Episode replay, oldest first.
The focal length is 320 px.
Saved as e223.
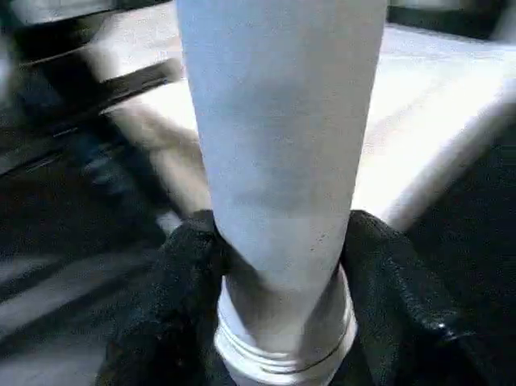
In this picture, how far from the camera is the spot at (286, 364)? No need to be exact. 0.09 metres
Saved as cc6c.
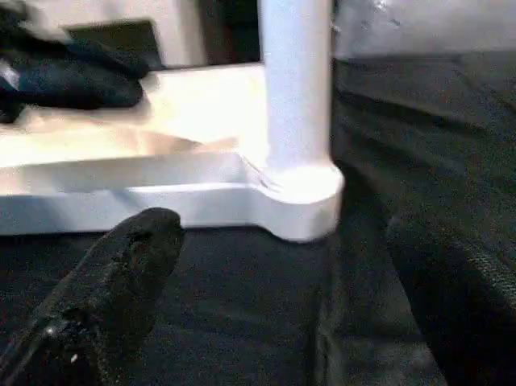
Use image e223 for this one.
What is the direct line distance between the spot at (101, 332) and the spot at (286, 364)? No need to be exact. 0.11 metres
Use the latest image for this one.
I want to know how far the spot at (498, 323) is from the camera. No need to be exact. 0.06 metres
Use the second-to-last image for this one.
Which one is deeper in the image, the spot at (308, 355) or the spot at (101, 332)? The spot at (101, 332)
